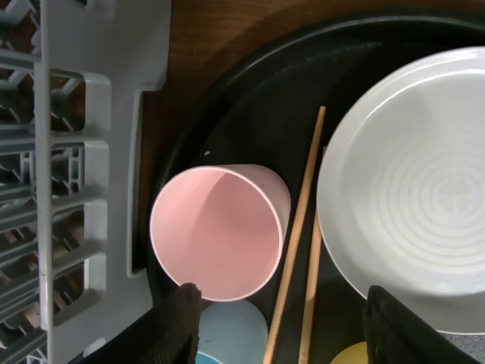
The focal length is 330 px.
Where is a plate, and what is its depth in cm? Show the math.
Pixel: (465, 187)
Edges: (461, 49), (461, 333)
Size in the image = 333 - 49 = 284 px
Real size ~ 18.6 cm
Depth = focal length * real size / size in the image = 330 * 18.6 / 284 = 21.6 cm
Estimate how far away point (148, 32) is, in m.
0.227
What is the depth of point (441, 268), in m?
0.236
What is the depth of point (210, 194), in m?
0.235
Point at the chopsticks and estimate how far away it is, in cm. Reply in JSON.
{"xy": [292, 251], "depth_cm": 25.5}
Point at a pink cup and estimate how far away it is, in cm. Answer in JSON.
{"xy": [220, 233], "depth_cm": 23.5}
